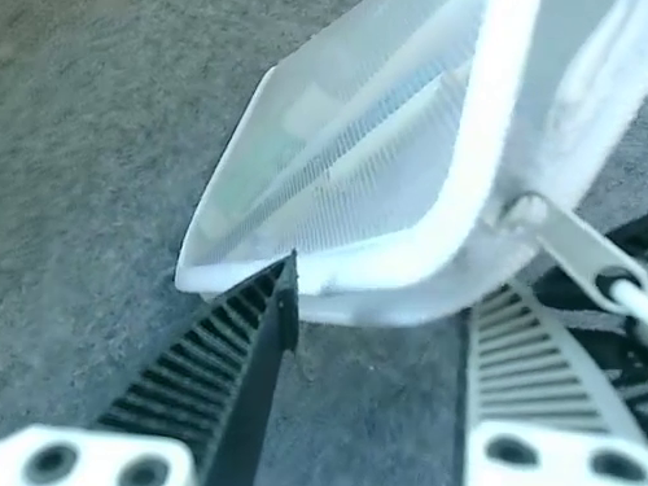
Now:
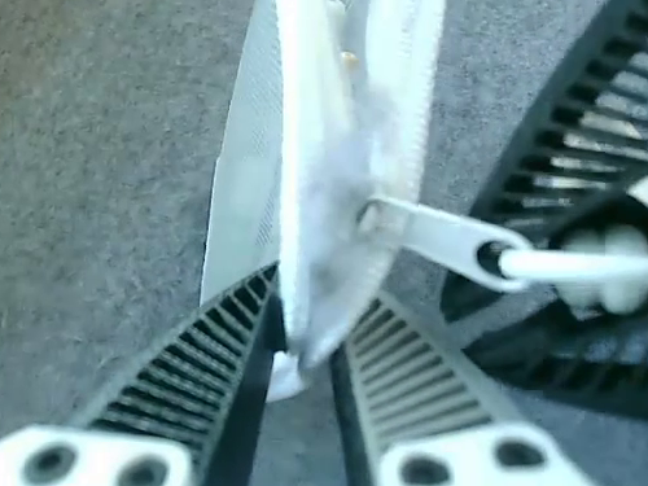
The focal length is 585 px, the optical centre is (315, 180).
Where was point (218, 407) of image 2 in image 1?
on the gripper
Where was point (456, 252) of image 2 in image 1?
moved
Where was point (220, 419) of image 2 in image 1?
on the gripper
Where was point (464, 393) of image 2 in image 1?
on the gripper
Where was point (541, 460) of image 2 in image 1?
on the gripper
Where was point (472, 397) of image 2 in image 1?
on the gripper
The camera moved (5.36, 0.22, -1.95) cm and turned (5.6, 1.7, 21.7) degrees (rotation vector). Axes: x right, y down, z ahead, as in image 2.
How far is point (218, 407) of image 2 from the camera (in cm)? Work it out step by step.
In image 1: it moves with the camera, so can't triangulate
Depth by eye ≈ 8.9 cm
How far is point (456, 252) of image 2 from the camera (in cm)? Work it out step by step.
In image 1: it moved, so can't triangulate
Depth by eye ≈ 10.6 cm
